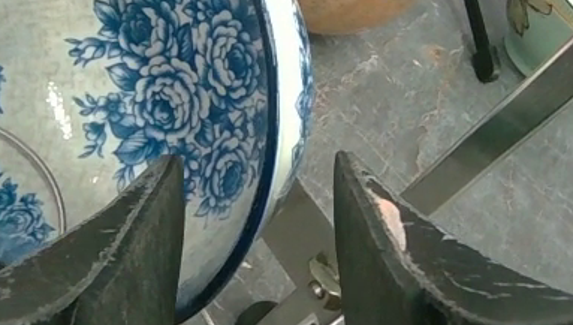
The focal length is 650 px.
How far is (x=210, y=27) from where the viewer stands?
0.566 ft

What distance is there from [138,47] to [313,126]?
0.468 feet

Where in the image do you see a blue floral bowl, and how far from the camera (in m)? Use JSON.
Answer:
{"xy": [115, 42], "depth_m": 0.189}

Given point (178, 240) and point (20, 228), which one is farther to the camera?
point (20, 228)

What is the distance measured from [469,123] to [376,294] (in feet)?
1.014

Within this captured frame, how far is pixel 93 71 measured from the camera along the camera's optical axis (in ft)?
0.631

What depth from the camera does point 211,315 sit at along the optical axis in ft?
0.792

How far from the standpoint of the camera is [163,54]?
0.609ft

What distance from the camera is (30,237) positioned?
18.1cm

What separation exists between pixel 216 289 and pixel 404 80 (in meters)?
0.263

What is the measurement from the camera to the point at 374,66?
14.49 inches

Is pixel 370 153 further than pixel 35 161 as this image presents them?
Yes

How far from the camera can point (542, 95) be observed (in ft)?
0.466

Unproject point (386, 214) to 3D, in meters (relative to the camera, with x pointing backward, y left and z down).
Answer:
(-0.105, -0.016, 0.008)

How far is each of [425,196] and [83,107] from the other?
0.341ft

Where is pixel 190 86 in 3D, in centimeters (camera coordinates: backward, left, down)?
(-18.4, 2.8, -2.2)

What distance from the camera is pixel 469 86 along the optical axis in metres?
0.403

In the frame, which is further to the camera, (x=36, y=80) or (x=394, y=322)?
(x=36, y=80)
